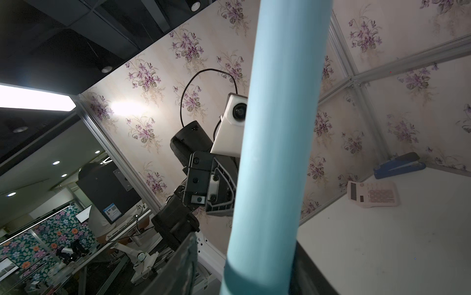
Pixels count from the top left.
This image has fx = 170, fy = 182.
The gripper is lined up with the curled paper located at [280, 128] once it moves 0.016 m right and 0.065 m up.
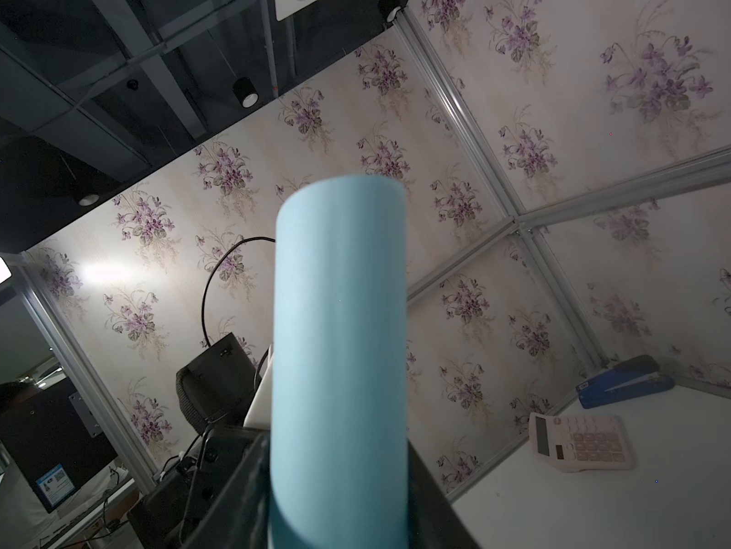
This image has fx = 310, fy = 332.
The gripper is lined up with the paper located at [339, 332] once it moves 0.003 m right and 0.046 m up.
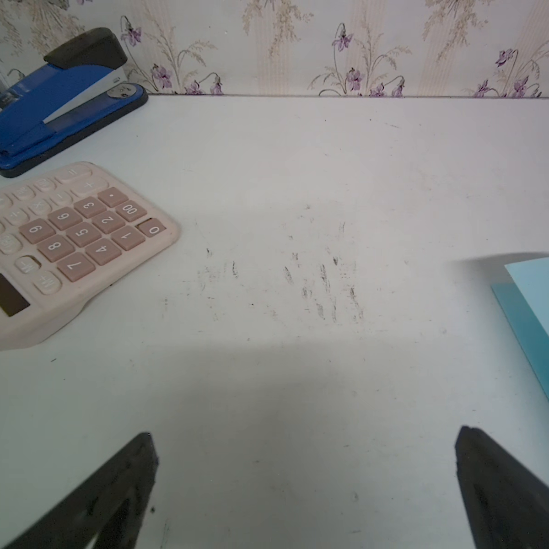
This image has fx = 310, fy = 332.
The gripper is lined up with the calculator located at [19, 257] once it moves 0.183 m left and 0.008 m up.
